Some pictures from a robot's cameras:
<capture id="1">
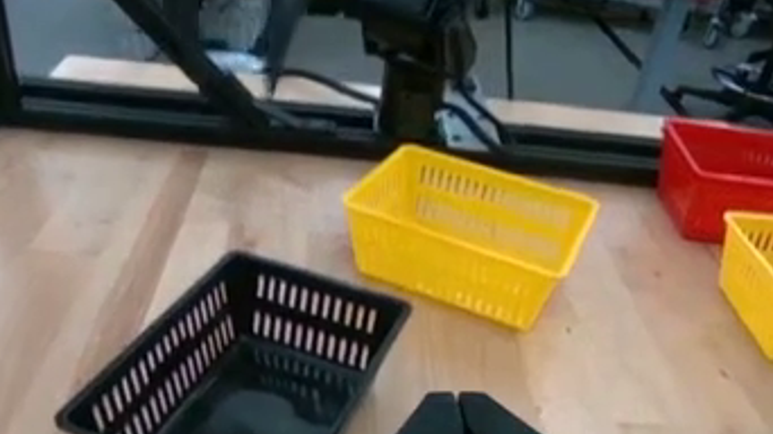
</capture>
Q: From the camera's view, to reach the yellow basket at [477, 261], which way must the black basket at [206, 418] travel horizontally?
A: Right.
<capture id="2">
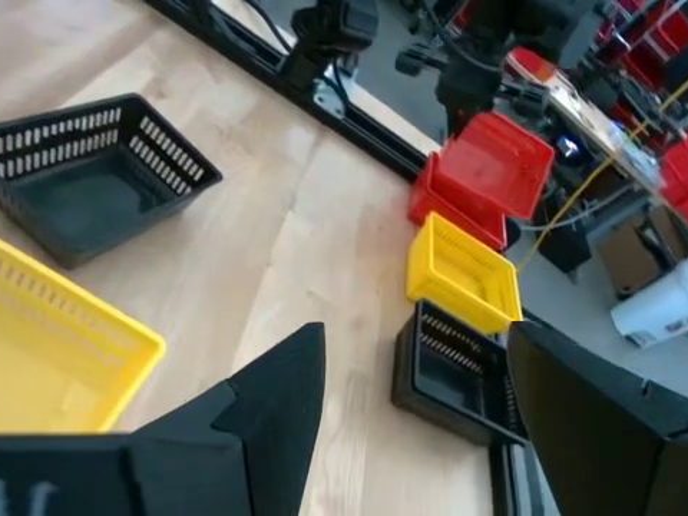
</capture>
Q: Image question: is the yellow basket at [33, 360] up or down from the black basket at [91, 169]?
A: Down.
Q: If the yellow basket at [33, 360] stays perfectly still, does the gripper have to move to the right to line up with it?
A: No.
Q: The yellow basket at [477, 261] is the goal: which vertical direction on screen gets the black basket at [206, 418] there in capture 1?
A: Up.
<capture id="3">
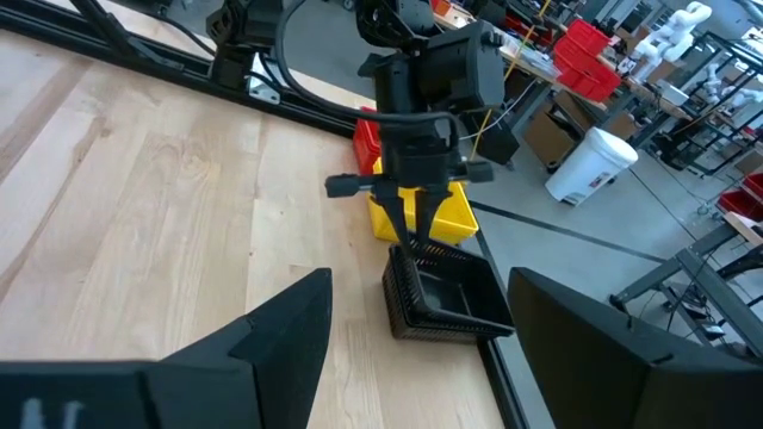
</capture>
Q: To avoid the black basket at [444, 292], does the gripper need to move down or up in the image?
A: Up.
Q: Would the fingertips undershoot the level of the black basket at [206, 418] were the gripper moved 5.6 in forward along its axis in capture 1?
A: Yes.
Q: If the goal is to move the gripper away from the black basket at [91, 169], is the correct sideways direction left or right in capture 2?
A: Right.
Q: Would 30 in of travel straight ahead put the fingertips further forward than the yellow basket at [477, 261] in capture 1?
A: Yes.
